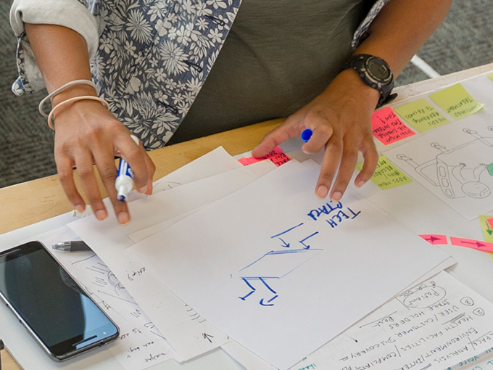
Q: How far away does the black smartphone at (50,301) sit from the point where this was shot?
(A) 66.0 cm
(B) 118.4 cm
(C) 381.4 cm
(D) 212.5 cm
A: B
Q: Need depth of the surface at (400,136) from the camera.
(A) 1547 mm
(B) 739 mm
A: A
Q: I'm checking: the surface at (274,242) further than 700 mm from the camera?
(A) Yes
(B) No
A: A
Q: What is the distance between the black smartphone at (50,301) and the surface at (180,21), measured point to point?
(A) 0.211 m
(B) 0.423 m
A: B
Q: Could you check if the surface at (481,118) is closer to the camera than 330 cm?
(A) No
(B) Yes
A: B
